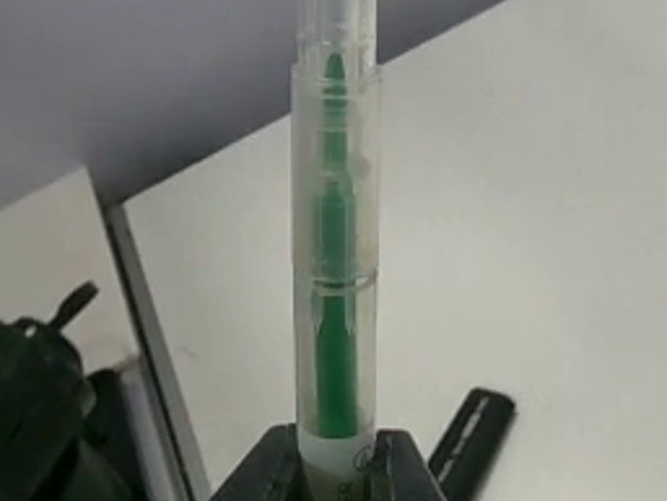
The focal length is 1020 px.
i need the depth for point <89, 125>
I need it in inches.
Approximately 27.2 in.
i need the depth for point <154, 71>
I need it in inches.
Approximately 26.9 in.
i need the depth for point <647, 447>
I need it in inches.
Approximately 16.8 in.
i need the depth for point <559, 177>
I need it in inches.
Approximately 21.8 in.
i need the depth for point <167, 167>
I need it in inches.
Approximately 28.6 in.
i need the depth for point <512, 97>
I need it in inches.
Approximately 24.1 in.
